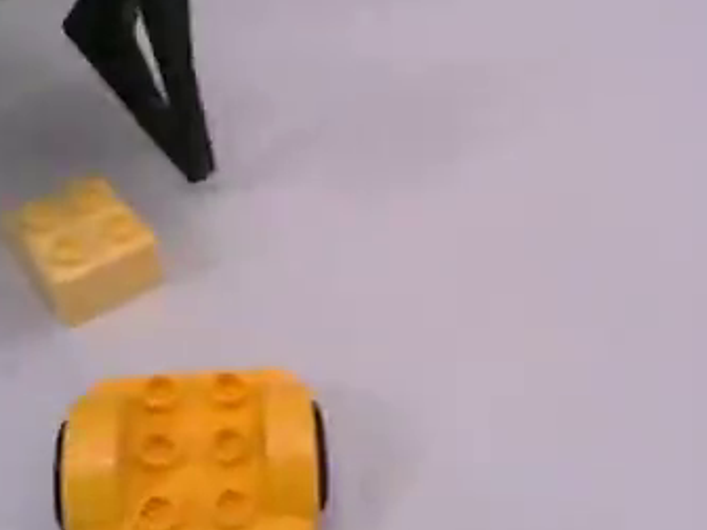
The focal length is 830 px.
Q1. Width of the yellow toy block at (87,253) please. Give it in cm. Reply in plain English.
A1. That'd be about 3.3 cm.

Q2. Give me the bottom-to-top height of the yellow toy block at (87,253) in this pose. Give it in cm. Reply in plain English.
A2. Its top is 2.1 cm up.

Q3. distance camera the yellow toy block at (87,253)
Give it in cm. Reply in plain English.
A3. Approximately 23.3 cm.

